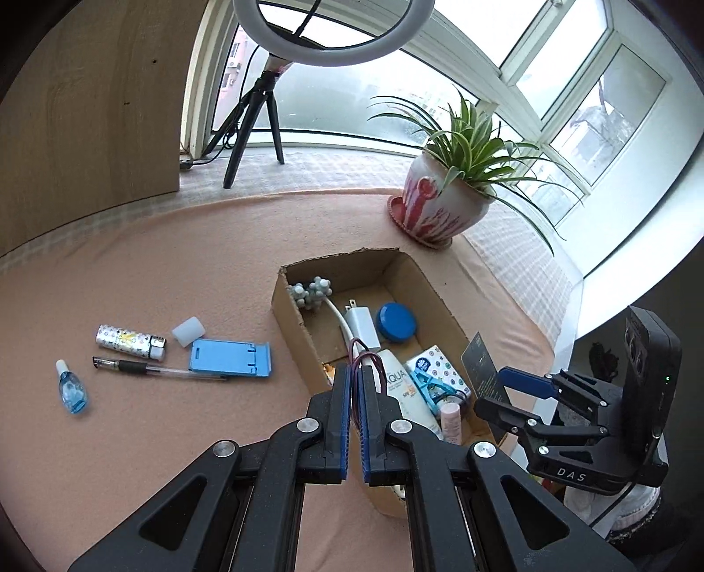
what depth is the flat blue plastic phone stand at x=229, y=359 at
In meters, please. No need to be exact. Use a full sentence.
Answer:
Looking through the camera, the flat blue plastic phone stand at x=229, y=359 is about 0.23 meters away.
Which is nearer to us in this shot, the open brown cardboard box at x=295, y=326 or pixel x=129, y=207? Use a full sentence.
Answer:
Of the open brown cardboard box at x=295, y=326 and pixel x=129, y=207, the lower depth value goes to the open brown cardboard box at x=295, y=326.
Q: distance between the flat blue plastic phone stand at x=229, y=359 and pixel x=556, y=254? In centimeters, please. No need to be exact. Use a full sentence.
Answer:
The 3D distance between the flat blue plastic phone stand at x=229, y=359 and pixel x=556, y=254 comes to 143 centimeters.
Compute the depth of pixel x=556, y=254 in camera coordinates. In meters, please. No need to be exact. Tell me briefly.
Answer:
The distance between the lens and pixel x=556, y=254 is 1.06 meters.
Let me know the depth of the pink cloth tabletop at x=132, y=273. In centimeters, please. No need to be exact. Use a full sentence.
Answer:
From where the picture was taken, the pink cloth tabletop at x=132, y=273 is about 23 centimeters away.
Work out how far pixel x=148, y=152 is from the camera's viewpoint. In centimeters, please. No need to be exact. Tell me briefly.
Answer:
Along the camera's viewing axis, pixel x=148, y=152 is 25 centimeters out.
